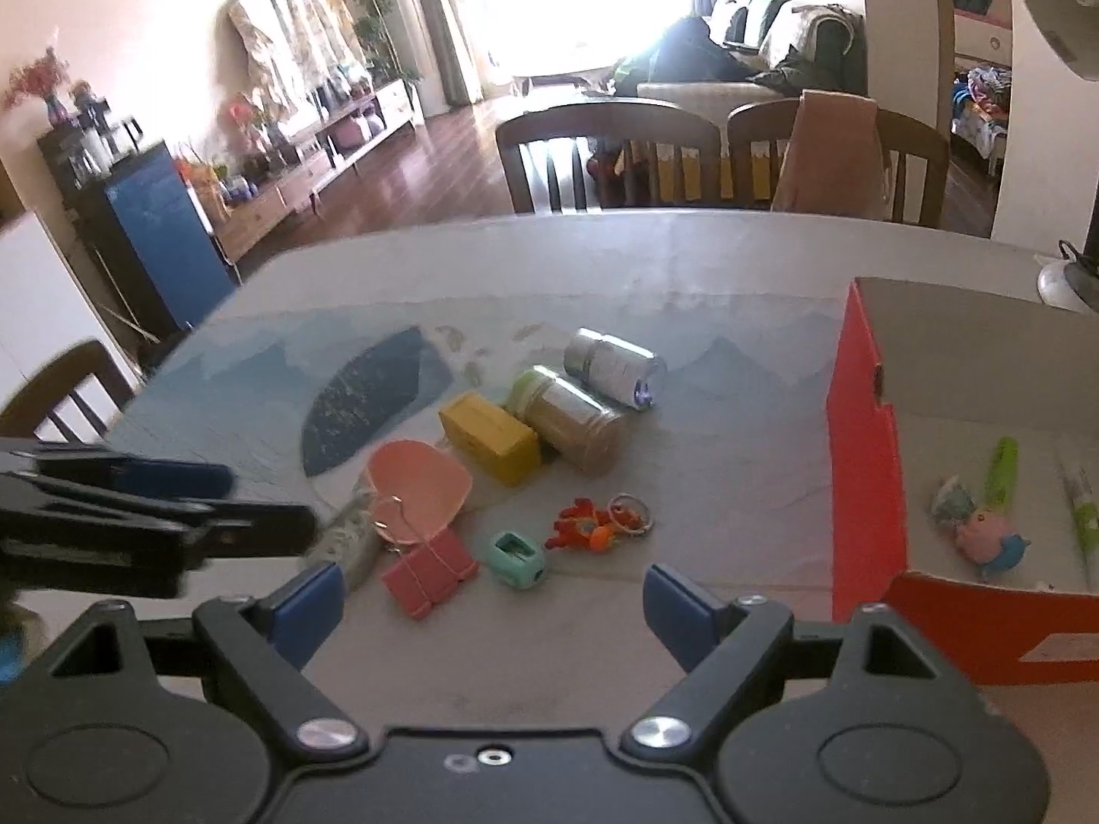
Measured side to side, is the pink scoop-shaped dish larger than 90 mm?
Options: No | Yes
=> No
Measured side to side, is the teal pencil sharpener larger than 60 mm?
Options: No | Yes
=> No
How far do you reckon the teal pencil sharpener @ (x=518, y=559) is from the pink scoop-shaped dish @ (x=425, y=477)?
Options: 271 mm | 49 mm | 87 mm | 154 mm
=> 87 mm
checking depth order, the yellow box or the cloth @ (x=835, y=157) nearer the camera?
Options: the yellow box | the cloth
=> the yellow box
